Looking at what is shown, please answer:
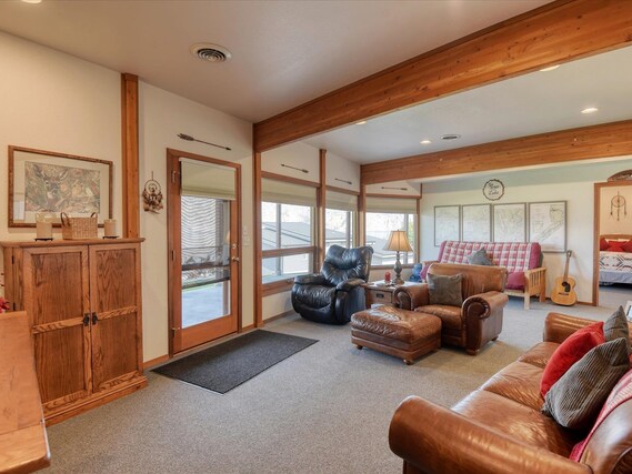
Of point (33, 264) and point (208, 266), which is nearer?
point (33, 264)

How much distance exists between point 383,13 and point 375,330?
2.67 meters

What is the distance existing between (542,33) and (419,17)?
77 centimetres

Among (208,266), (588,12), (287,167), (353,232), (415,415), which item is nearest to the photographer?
(415,415)

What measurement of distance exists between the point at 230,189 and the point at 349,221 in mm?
3263

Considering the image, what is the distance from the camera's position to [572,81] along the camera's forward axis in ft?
10.1

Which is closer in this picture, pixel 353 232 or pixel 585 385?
pixel 585 385

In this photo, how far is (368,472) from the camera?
182cm

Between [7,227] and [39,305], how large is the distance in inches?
25.0

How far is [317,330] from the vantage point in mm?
4359

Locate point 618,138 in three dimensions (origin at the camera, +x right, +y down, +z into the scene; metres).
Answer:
(4.00, -1.31, 4.26)

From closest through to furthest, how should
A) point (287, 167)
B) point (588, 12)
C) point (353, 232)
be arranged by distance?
point (588, 12) < point (287, 167) < point (353, 232)

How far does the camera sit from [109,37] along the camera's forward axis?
248 cm

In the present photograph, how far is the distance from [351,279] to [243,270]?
1462 mm

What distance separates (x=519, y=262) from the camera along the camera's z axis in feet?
19.2

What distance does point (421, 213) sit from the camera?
766 centimetres

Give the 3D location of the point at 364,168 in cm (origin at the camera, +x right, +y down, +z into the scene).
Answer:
(103, -143, 696)

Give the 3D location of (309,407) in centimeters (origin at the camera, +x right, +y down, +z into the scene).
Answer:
(-4, 125, 247)

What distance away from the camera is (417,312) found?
11.8ft

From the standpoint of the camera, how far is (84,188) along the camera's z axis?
2.84 meters

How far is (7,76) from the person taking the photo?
2.45 metres

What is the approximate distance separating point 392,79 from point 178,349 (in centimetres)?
332

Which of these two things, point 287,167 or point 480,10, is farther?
point 287,167
